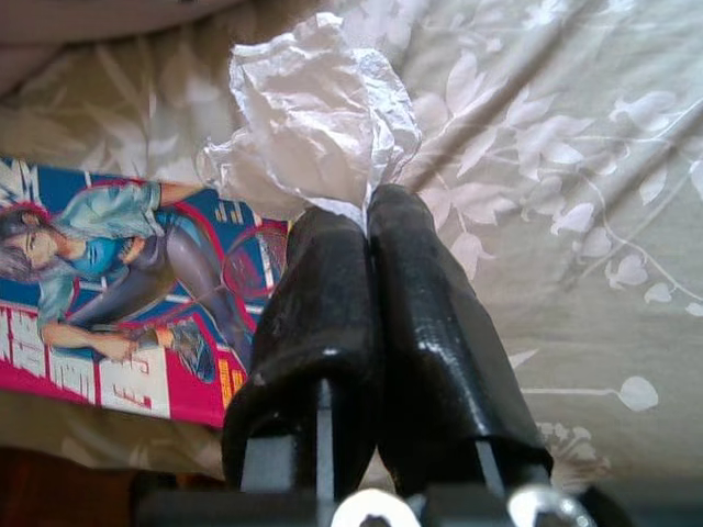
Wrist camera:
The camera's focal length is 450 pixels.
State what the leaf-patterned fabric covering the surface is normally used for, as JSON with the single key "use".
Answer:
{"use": "covering a bed"}
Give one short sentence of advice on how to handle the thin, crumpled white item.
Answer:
Pinch it gently so that it doesn't tear.
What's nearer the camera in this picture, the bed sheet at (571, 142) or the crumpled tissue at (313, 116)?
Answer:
the crumpled tissue
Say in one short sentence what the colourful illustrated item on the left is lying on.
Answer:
The colourful illustrated item is lying on the patterned fabric.
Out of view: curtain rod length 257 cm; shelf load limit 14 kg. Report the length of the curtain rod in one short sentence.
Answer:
The curtain rod is 257 cm long.
